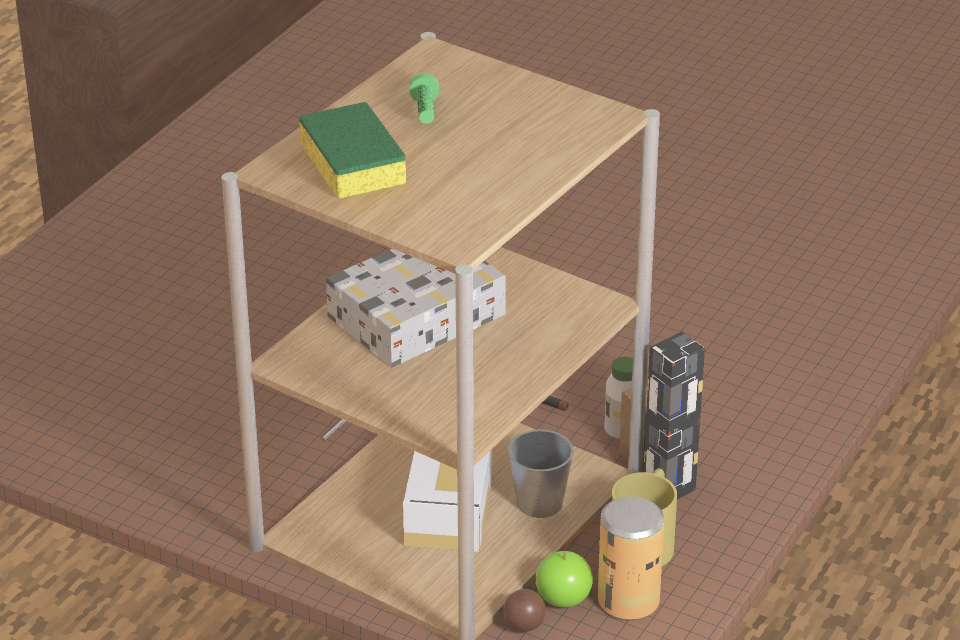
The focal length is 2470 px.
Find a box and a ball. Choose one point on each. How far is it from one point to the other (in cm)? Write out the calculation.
Box: pixel (674, 410), depth ≈ 268.3 cm
Ball: pixel (524, 610), depth ≈ 257.0 cm
Difference in the image plane ≈ 26.2 cm
Depth difference = 268.3 - 257.0 = 11.3 cm
Distance = √(difference in the image plane² + depth difference²) = √(26.2² + 11.3²) = 28.5 cm
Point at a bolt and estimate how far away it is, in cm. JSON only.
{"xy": [424, 95], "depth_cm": 249.9}
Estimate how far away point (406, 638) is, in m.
2.590
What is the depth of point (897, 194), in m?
3.268
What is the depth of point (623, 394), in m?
2.780
